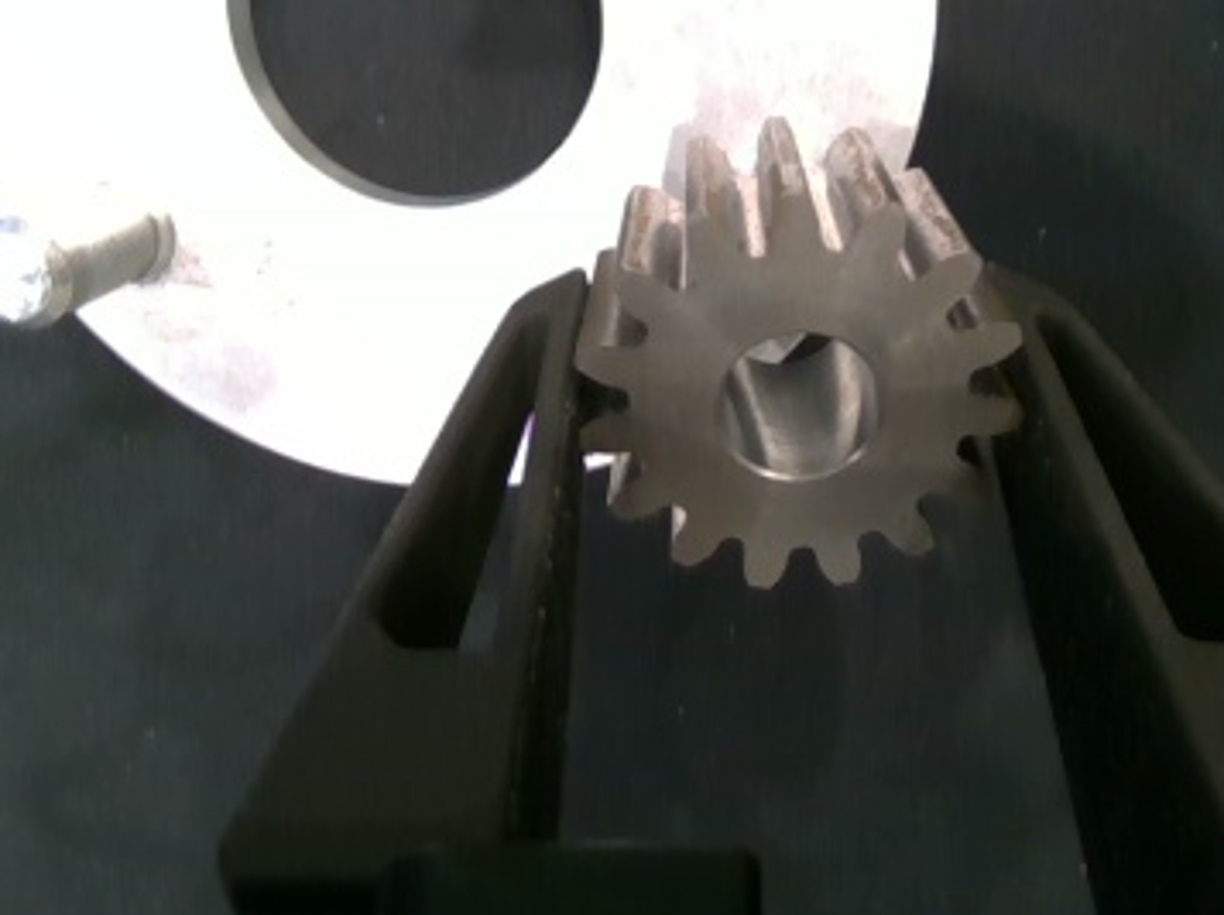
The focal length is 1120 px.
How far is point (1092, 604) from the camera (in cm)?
8.5
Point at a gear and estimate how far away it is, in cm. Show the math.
Pixel: (766, 440)
Edge pixels: (619, 242), (971, 486)
Apparent span = √((971 - 619)² + (486 - 242)²) = 428 px
Real span ≈ 4.0 cm
Distance from the camera = focal length · real span / apparent span = 1120 · 4.0 / 428 = 10.5 cm
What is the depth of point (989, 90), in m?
0.15
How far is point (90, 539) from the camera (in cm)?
18.8
